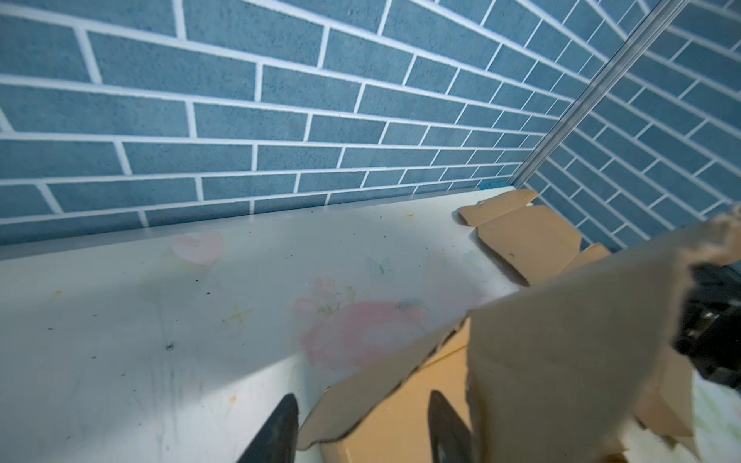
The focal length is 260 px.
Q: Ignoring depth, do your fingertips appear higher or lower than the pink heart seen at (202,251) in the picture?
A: lower
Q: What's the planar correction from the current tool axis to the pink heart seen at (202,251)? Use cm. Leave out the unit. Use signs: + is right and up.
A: (-18.0, -4.6)
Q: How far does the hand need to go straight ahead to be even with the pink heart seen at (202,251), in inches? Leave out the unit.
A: 8.3
